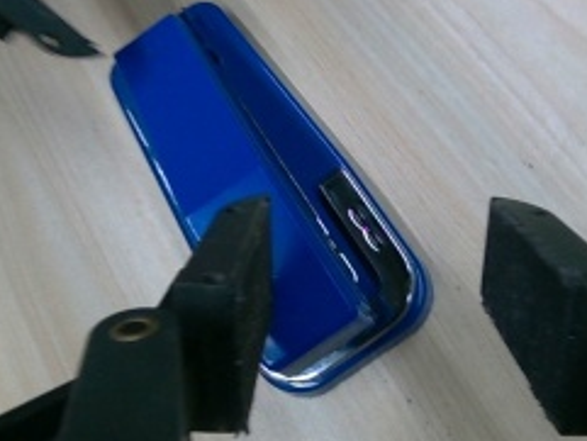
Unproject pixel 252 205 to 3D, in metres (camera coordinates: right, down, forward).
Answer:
(-0.007, -0.003, 0.098)

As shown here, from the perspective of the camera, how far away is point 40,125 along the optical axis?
8.19 inches

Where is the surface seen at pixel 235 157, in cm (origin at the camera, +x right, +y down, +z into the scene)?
(-1.7, -1.9, 15.7)

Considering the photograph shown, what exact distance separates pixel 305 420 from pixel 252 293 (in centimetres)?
9.3

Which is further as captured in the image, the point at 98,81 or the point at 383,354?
the point at 98,81

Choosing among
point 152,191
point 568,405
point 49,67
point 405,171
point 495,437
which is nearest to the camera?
point 568,405

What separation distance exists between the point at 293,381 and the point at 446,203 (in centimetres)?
7.1

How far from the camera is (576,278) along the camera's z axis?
0.225 ft

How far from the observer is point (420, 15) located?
177mm

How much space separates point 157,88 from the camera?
0.173 meters

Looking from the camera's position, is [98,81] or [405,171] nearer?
[405,171]

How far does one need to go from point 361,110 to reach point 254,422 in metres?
0.105

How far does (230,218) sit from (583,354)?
5.8 cm

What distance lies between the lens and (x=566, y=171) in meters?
0.155

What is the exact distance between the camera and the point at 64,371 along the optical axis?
0.185 meters

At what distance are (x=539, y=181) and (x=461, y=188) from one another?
0.023 metres

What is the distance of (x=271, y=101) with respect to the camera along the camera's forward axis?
173 mm

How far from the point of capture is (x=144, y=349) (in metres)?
0.066

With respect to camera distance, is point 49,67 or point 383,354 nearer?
point 383,354

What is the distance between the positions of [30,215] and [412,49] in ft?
0.490

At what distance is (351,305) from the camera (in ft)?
0.442

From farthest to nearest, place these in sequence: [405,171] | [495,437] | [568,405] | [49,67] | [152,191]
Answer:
[49,67] > [152,191] > [405,171] > [495,437] > [568,405]

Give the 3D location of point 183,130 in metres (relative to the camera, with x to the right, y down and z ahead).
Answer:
(-0.033, -0.028, 0.166)
